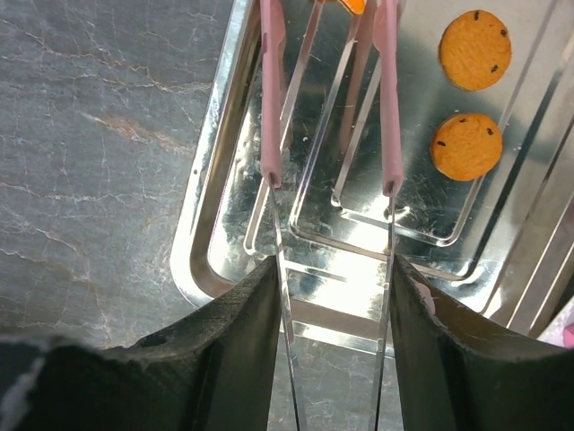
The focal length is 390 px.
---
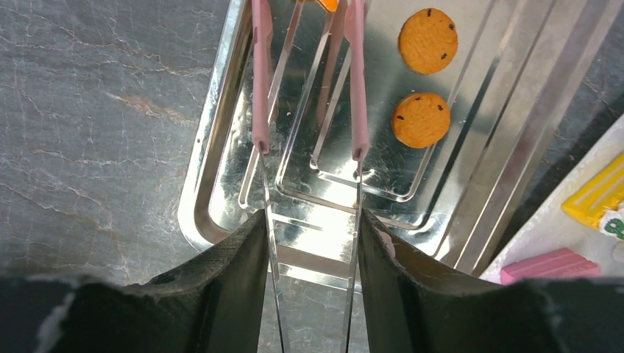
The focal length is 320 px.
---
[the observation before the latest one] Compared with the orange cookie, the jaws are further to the left in the image.
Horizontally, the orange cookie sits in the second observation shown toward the right.
